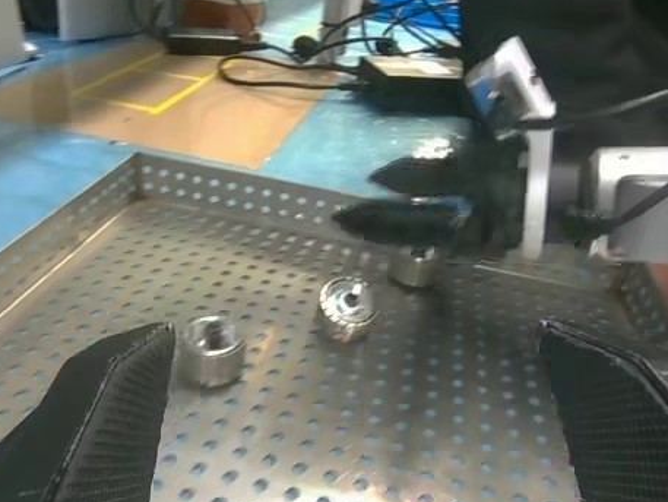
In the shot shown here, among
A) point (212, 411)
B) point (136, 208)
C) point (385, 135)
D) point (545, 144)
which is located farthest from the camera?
point (385, 135)

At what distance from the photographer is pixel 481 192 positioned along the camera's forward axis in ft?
1.116

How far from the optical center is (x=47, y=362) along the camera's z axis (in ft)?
0.966

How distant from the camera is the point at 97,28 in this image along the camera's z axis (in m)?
0.892

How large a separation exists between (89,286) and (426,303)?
0.221 metres

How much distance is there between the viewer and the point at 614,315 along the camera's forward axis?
1.323ft

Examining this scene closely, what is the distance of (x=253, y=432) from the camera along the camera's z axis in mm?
273

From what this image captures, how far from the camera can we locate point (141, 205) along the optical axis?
46.2 centimetres

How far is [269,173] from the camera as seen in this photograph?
1.806ft

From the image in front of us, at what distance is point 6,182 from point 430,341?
37.2 centimetres

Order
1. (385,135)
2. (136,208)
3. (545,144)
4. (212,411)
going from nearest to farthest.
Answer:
(212,411)
(545,144)
(136,208)
(385,135)

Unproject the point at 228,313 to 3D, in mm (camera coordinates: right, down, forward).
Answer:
(-66, 39, 354)

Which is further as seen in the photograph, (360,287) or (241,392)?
(360,287)

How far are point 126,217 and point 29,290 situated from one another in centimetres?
11.5

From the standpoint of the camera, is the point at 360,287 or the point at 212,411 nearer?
the point at 212,411

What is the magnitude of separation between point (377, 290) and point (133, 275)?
0.166 meters

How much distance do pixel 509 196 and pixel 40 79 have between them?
632 mm

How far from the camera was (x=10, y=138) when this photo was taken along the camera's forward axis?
54.4 cm

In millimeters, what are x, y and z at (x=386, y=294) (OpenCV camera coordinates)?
(36, 30, 394)

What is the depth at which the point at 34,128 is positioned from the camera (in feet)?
1.880

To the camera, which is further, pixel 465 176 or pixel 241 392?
pixel 465 176

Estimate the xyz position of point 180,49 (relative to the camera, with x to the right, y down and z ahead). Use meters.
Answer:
(-0.238, -0.313, 0.892)

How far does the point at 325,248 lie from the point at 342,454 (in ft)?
0.645
